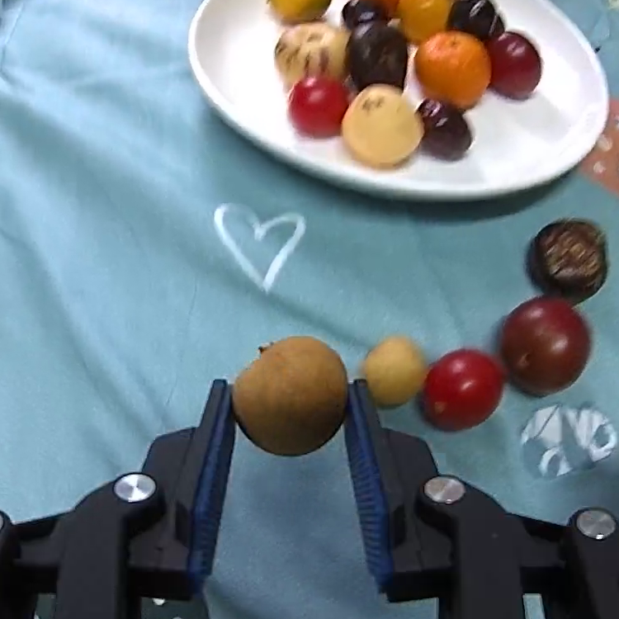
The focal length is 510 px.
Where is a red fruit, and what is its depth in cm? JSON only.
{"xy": [462, 388], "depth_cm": 17.5}
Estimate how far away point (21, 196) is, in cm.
25.5
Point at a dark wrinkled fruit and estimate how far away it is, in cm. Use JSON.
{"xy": [569, 258], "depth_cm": 20.6}
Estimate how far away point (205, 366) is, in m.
0.206
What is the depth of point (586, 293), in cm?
20.4
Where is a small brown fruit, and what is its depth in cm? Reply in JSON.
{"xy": [289, 394], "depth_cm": 10.8}
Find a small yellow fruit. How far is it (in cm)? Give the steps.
Location: (392, 371)
Endpoints: (380, 341), (410, 401)
Apparent span = sqrt((410 - 380)^2 + (401 - 341)^2) = 67 px
Actual span: about 2.6 cm
Depth = focal length * actual span / apparent span = 510 * 2.6 / 67 = 19.8 cm
